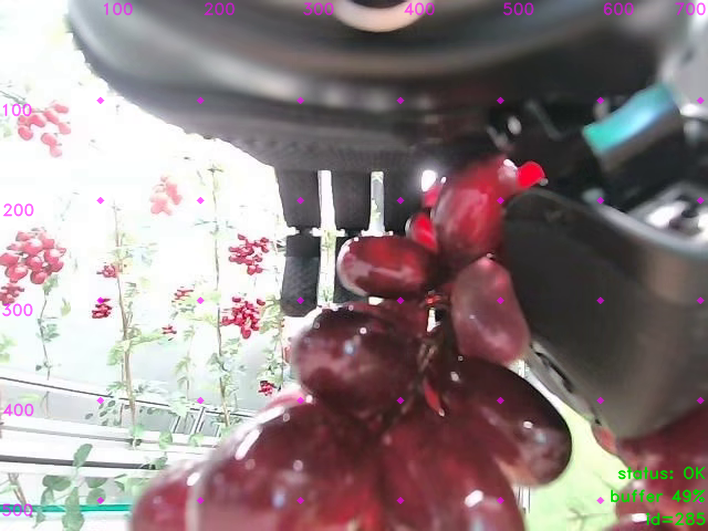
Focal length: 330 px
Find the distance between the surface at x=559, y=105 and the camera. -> 0.052 m
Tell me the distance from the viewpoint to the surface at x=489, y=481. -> 0.062 m
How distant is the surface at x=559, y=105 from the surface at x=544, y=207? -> 0.017 m
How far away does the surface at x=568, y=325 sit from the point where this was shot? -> 0.065 m
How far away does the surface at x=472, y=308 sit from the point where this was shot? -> 0.077 m
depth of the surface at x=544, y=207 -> 0.062 m
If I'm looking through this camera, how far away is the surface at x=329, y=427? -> 0.065 m
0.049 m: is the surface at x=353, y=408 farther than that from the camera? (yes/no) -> yes
